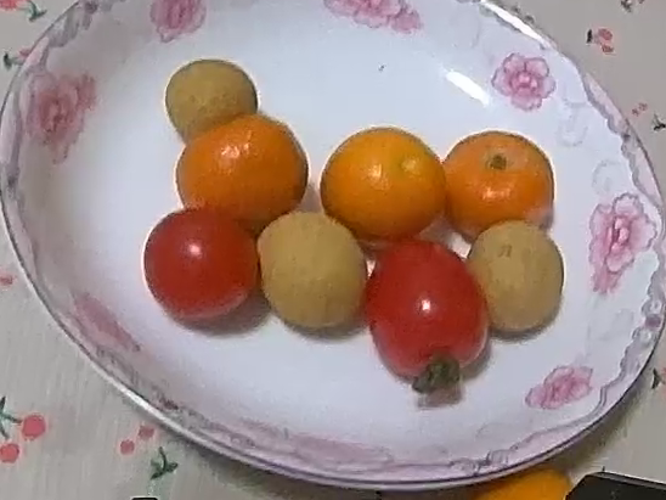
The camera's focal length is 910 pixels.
Prompt: Would a ruler show the red tomato near (x=201, y=258) as wider than 0.04 m? Return a boolean.
Response: False

